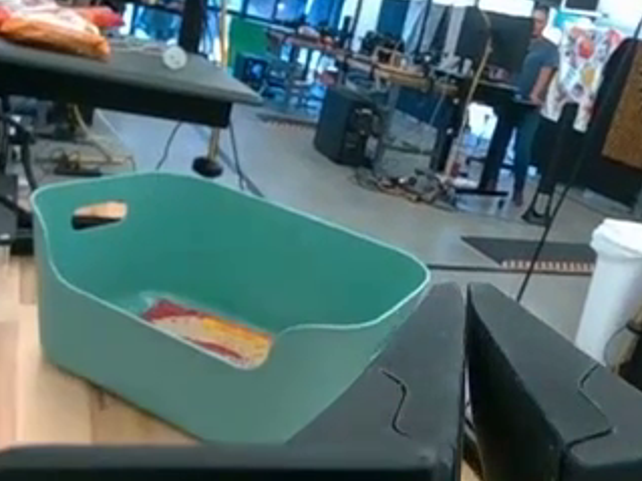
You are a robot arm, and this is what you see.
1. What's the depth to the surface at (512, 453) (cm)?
approximately 7.4 cm
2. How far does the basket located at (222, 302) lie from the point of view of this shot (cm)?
approximately 62.8 cm
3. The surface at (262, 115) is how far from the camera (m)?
approximately 5.428 m
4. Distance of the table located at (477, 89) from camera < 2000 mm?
no
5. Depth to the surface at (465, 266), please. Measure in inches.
approximately 132.7 in
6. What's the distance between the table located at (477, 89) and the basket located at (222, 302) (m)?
approximately 4.138 m
